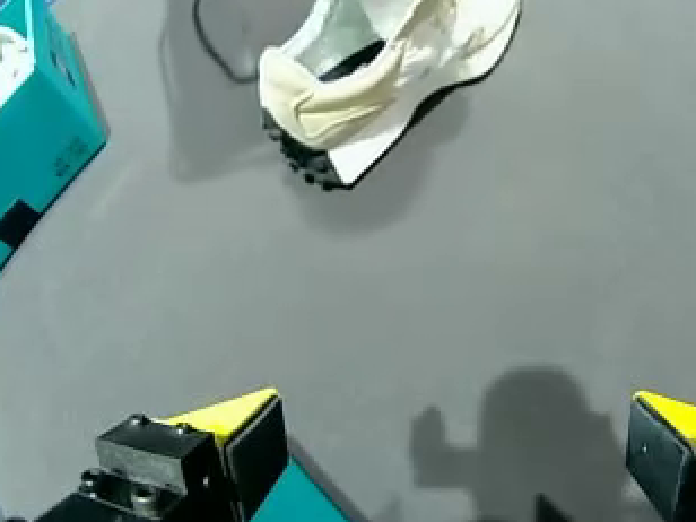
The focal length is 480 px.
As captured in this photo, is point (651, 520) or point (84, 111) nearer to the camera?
point (651, 520)

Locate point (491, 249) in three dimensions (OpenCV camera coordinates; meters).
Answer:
(0.102, -0.008, 0.332)

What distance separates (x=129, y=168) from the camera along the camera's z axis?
1.563 feet

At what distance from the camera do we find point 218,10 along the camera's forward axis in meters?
0.55

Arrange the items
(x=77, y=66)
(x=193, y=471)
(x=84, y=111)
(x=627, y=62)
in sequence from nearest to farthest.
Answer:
(x=193, y=471) < (x=627, y=62) < (x=84, y=111) < (x=77, y=66)

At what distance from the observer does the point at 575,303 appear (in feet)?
0.98

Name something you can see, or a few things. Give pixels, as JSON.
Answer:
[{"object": "shoe", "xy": [383, 48]}]

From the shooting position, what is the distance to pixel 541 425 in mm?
279

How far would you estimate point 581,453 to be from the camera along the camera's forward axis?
264mm

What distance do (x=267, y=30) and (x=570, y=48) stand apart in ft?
1.08

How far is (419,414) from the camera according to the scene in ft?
1.00

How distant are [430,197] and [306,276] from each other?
0.371ft

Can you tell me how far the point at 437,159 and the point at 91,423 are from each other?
39.1 cm

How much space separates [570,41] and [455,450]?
1.222 ft

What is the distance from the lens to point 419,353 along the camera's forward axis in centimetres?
32.1

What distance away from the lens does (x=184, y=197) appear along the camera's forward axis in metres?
0.43

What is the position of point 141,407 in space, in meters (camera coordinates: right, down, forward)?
(-0.183, 0.123, 0.370)

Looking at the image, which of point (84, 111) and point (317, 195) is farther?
point (84, 111)
